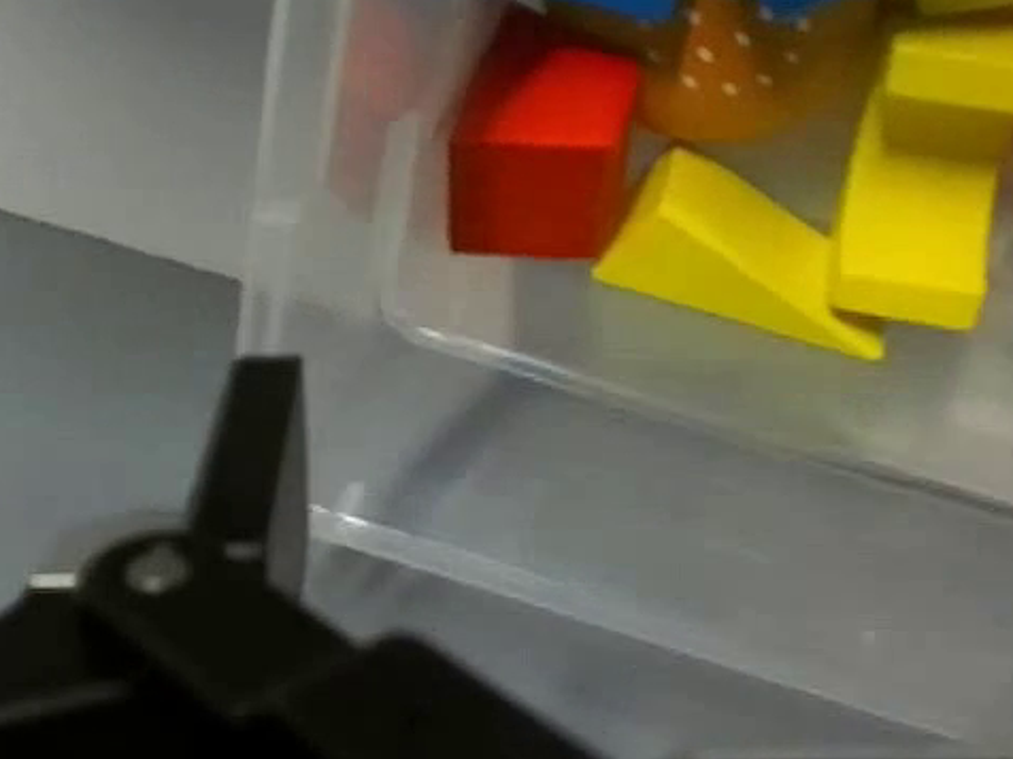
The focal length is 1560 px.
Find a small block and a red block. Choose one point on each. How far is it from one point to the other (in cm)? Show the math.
Small block: pixel (711, 251), depth ~ 32.3 cm
Red block: pixel (541, 135), depth ~ 30.1 cm
Difference in the image plane ~ 4.3 cm
Depth difference = 32.3 - 30.1 = 2.2 cm
Straight-line distance = sqrt(difference in the image plane**2 + depth difference**2) = sqrt(4.3**2 + 2.2**2) = 4.8 cm
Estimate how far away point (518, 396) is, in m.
0.40
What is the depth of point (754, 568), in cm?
35.6
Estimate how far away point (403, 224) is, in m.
0.31
